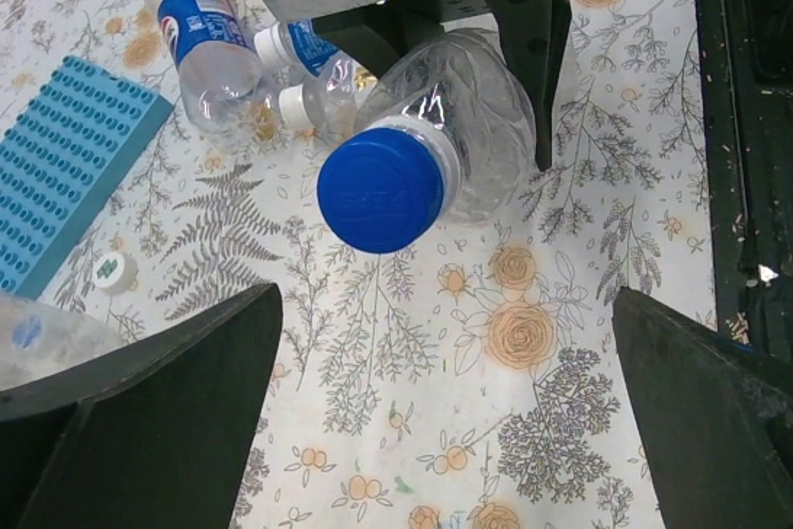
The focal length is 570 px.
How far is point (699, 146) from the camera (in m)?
0.350
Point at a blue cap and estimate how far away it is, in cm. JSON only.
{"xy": [379, 186], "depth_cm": 13.8}
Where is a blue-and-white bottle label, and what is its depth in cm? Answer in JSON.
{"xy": [195, 15], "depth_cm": 42.1}
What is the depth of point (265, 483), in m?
0.340
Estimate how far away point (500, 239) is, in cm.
36.0
